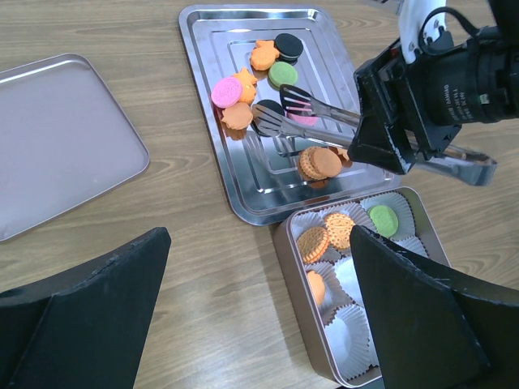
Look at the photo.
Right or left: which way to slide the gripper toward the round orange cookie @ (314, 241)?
right
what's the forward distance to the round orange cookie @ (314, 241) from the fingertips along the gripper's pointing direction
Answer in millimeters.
113 millimeters
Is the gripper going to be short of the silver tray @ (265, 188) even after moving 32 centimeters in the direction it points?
no
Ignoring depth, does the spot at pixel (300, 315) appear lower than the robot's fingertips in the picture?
yes
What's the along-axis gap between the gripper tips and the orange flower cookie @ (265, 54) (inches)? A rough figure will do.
15 inches
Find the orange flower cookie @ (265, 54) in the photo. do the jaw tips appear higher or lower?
lower
